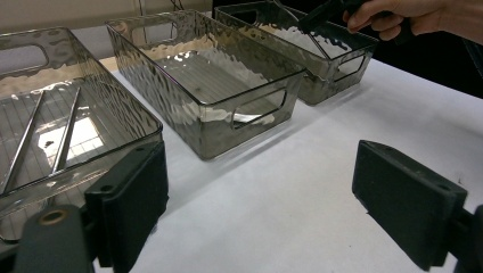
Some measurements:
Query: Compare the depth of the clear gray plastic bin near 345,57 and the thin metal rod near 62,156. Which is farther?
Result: The clear gray plastic bin.
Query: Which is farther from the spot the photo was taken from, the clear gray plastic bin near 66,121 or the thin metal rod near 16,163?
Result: The clear gray plastic bin.
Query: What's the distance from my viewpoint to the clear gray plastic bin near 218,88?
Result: 39.0 cm.
